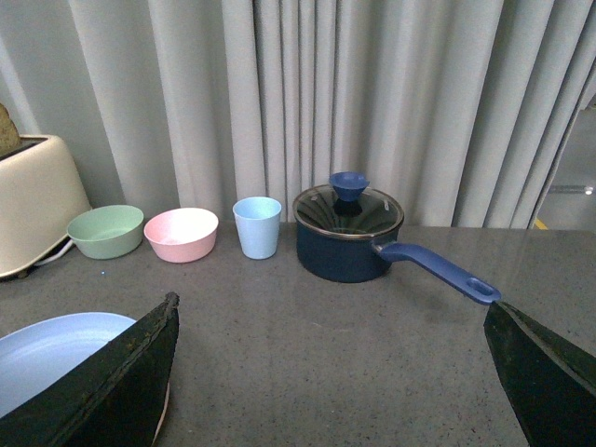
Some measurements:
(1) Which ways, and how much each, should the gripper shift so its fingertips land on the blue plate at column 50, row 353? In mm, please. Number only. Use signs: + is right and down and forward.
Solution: -286, 258, 209
